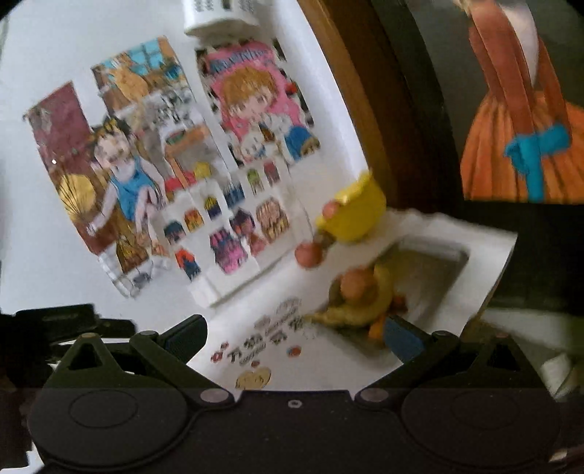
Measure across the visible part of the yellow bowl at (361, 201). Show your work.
Actual size ~ 16.6 cm
Edges: (331, 234), (379, 186)
Size in pixels = sqrt((379 - 331)**2 + (234 - 186)**2) = 68 px
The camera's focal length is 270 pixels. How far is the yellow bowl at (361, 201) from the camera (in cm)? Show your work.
Depth = focal length * actual size / size in pixels = 270 * 16.6 / 68 = 65.9 cm
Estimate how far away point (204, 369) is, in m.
0.515
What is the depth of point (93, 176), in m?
0.441
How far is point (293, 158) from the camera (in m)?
0.698
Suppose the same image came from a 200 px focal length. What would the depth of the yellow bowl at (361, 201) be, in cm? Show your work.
Depth = focal length * actual size / size in pixels = 200 * 16.6 / 68 = 48.8 cm
